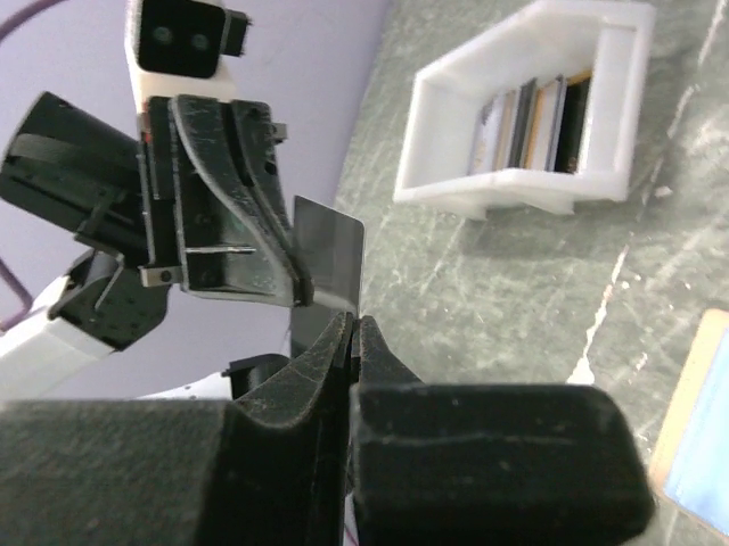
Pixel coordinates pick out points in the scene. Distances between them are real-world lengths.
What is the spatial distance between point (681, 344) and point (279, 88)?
0.607 metres

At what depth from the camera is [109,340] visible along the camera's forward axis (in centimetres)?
33.7

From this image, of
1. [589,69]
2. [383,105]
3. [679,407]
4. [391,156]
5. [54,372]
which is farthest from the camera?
[383,105]

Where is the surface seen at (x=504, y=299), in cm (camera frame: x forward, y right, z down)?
(36.4, 10.6, 2.4)

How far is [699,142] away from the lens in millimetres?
254

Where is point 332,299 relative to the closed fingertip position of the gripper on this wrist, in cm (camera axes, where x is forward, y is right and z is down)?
(6.1, -1.6, -0.3)

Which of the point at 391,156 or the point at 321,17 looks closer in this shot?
the point at 391,156

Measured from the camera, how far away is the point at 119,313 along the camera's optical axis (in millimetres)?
324

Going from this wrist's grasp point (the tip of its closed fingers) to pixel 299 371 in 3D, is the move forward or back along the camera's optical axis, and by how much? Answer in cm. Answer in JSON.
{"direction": "back", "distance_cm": 5.5}

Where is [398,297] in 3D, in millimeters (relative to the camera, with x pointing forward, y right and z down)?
(505, 28, 31)

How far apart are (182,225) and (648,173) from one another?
0.900 feet

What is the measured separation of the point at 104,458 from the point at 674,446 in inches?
11.23

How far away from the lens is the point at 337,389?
0.087 metres

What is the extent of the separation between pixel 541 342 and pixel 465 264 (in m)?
0.113

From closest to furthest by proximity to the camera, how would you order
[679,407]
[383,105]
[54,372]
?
[679,407] < [54,372] < [383,105]

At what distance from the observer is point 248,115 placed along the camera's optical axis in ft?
0.772

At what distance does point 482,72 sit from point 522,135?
61 millimetres

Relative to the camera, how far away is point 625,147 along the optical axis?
0.851ft

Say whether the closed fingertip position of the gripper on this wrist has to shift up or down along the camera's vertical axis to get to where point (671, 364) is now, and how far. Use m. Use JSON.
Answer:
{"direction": "down", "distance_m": 0.036}

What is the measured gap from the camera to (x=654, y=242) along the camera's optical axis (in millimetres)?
267

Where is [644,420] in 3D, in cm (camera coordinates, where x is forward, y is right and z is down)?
(25.3, 15.4, 8.6)

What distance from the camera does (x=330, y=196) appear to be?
0.734 m

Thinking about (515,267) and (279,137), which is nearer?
(279,137)

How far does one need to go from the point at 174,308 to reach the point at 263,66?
0.388 metres

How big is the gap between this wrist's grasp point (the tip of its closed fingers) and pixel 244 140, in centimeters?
13.1

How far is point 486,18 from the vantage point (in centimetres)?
45.3

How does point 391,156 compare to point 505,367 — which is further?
point 391,156
